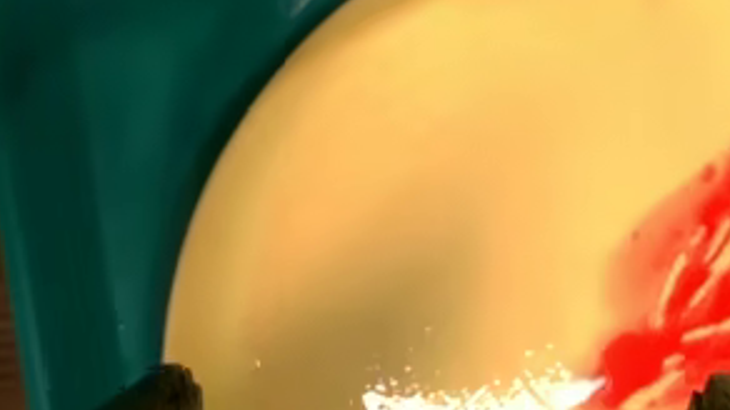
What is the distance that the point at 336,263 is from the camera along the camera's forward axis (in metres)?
0.167

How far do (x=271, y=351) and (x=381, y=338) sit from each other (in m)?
0.022

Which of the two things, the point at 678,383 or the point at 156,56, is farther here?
the point at 678,383

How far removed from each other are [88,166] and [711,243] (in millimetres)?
130

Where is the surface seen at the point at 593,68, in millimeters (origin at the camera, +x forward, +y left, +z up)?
(160, -47, 28)

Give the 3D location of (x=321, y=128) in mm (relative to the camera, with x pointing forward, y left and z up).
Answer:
(157, 8, 15)

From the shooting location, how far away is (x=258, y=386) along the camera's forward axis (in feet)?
0.568

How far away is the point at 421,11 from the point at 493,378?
8.1 cm

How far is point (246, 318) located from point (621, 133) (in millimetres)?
85

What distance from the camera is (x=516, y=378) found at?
0.590ft

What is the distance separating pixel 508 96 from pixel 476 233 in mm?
29

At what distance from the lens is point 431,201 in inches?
6.52

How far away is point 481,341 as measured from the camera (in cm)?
17.6

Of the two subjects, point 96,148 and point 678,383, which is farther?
point 678,383

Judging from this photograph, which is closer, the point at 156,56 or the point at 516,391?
the point at 156,56

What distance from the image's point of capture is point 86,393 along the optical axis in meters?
0.174

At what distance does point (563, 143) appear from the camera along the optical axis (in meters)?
0.164

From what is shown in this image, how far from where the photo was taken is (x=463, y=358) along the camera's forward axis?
0.581ft

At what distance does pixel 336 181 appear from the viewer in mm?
162

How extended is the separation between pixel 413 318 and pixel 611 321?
44 millimetres

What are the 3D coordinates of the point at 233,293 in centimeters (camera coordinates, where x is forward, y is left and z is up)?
(16.3, 2.5, -1.7)
